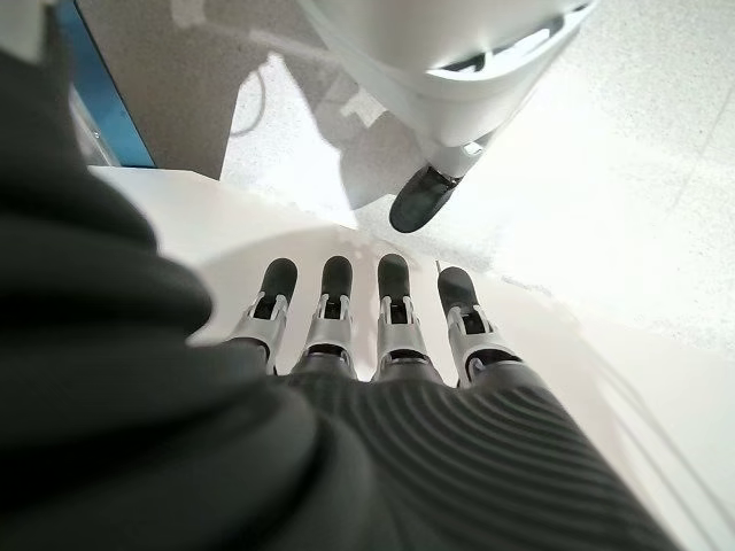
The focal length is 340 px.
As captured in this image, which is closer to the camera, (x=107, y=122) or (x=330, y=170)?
(x=107, y=122)

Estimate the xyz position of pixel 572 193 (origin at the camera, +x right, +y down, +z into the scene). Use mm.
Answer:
(354, -127, 519)

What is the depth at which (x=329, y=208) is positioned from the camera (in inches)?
22.79

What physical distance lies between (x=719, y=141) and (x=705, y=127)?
1.11 inches

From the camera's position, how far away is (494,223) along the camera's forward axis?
552 millimetres

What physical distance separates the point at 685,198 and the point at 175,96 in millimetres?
817

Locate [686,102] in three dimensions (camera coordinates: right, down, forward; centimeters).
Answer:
(47.9, -24.0, 46.0)

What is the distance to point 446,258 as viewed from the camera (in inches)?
22.84

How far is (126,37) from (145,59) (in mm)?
51

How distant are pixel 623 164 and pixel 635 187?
0.039 meters

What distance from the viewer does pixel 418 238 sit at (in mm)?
581

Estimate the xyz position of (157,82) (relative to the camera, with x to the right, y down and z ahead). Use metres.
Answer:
(-0.314, -0.342, 0.601)

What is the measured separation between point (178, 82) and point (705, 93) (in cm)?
79.3

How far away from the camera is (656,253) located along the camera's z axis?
512 mm

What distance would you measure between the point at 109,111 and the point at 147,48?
1.025ft

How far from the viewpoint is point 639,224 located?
0.510 metres

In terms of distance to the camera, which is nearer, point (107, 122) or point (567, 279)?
point (107, 122)

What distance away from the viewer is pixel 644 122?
0.478 meters

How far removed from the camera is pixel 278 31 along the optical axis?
541 mm

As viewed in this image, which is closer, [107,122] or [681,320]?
[107,122]

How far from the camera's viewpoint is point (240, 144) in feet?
1.938
